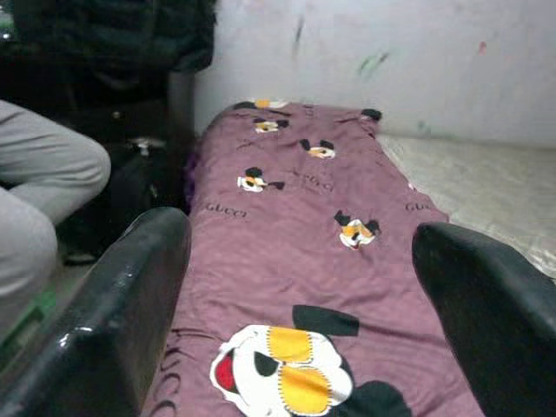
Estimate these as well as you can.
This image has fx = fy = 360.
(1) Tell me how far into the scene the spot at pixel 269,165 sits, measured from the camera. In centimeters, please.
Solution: 98.2 cm
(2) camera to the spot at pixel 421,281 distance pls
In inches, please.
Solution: 3.9 in
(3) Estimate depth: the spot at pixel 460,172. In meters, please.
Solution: 1.182 m
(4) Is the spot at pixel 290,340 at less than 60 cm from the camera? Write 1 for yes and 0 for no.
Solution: 1
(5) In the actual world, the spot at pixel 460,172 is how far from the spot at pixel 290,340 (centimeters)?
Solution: 95.8 cm
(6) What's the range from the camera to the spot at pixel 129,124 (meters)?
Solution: 1.003 m
